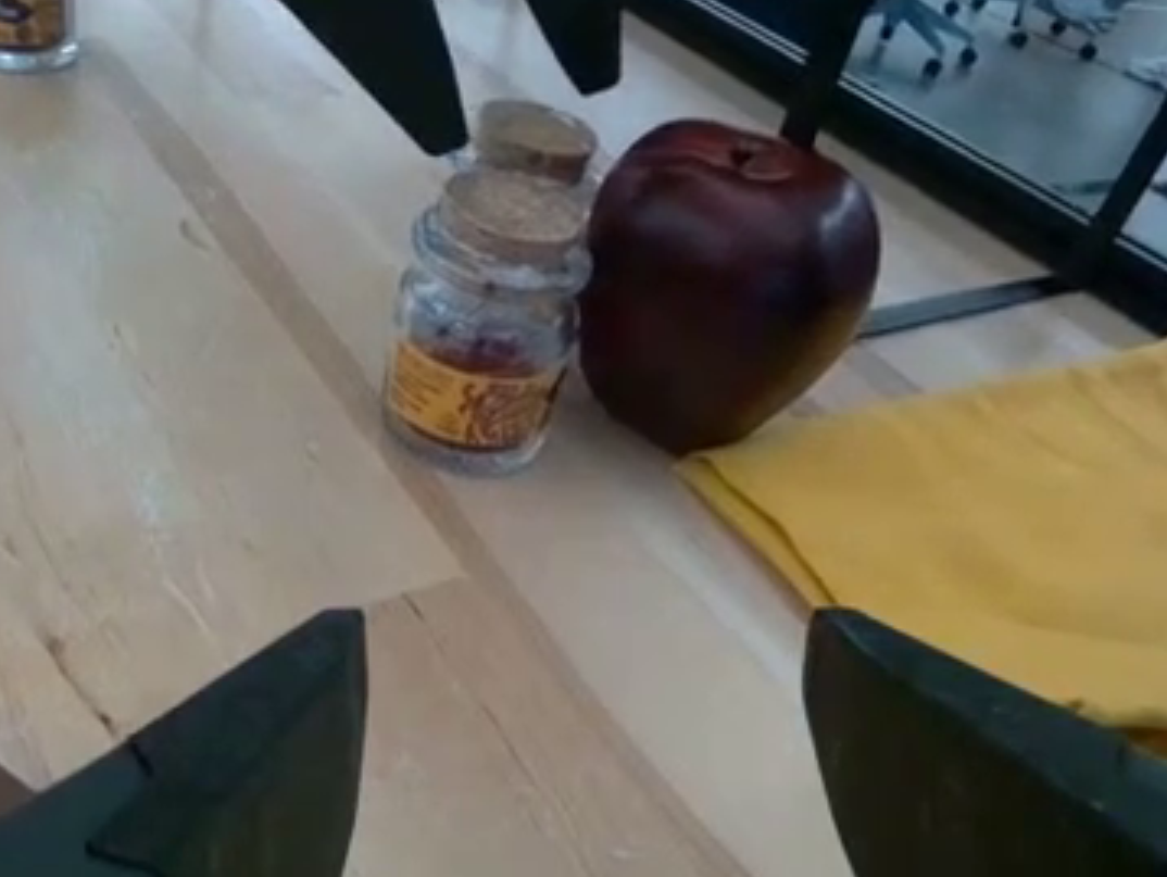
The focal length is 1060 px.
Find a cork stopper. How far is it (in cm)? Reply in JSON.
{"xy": [536, 141], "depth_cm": 25.0}
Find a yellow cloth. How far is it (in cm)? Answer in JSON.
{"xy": [1122, 523], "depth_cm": 27.5}
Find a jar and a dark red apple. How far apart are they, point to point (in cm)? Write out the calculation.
Jar: pixel (490, 285), depth ≈ 21.5 cm
Dark red apple: pixel (731, 220), depth ≈ 22.4 cm
Gap across the image ≈ 5.3 cm
Depth gap = 22.4 - 21.5 = 0.9 cm
Straight-line distance = √(gap across the image² + depth gap²) = √(5.3² + 0.9²) = 5.4 cm
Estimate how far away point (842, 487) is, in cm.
26.2
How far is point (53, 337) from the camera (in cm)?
25.2
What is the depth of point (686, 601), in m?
0.227
